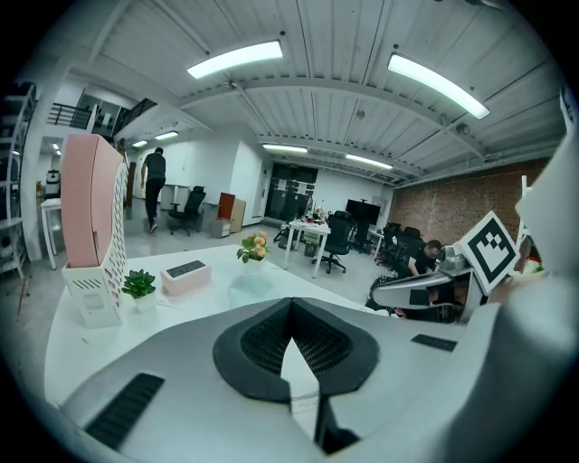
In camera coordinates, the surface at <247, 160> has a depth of 3527 mm.
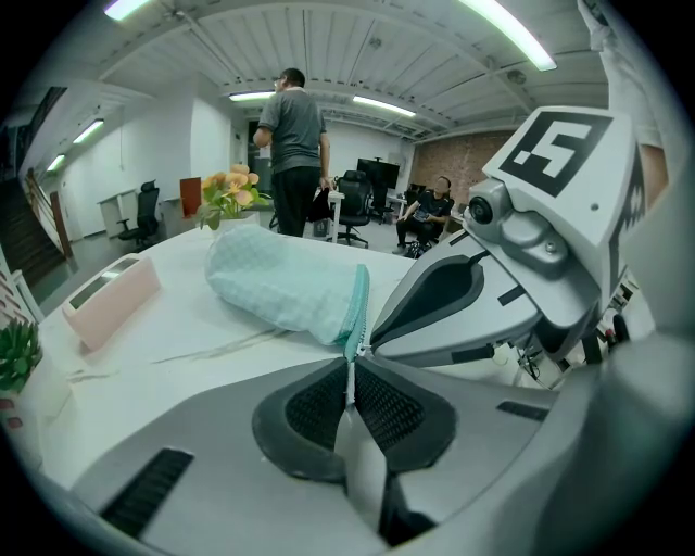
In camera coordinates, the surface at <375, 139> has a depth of 3731 mm.
